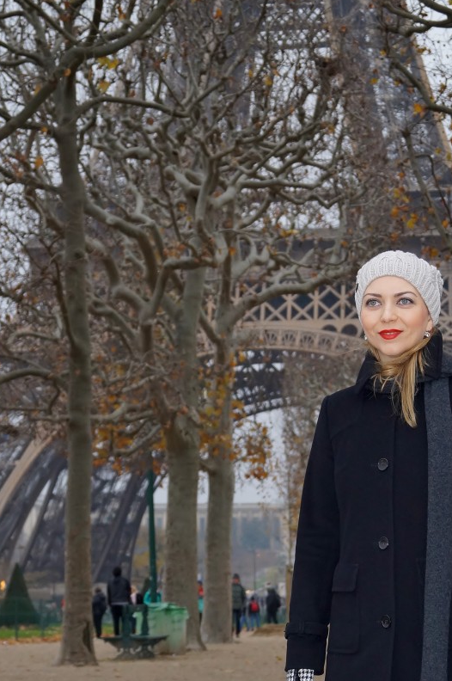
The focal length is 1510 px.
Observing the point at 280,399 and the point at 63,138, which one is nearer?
the point at 63,138

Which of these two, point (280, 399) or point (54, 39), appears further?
point (280, 399)

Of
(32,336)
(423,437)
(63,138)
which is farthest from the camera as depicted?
(32,336)

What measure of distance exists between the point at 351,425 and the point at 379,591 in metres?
0.45

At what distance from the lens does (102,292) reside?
30.6 m

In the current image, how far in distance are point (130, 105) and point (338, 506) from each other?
15.5 m

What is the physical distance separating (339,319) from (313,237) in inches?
647

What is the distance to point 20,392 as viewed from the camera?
1217 inches

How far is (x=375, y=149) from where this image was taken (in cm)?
2394

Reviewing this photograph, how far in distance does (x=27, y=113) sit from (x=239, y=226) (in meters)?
10.8

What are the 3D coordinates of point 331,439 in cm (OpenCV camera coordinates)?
(27, 25, 385)

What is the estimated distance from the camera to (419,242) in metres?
43.9

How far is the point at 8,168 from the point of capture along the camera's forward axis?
74.3 ft

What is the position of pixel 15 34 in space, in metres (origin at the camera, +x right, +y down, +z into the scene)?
(-2.93, -4.25, 21.56)

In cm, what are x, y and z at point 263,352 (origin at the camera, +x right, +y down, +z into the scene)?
(127, 40, 5141)

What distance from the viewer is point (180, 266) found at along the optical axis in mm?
20416

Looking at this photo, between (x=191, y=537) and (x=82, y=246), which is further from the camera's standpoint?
(x=191, y=537)

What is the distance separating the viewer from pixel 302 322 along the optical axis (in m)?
46.7

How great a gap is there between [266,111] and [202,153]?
1.11 metres

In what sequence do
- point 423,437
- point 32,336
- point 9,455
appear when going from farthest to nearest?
point 9,455
point 32,336
point 423,437

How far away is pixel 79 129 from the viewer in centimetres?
2180

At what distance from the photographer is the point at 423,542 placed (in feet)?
11.9

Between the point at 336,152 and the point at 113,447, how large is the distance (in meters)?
6.21
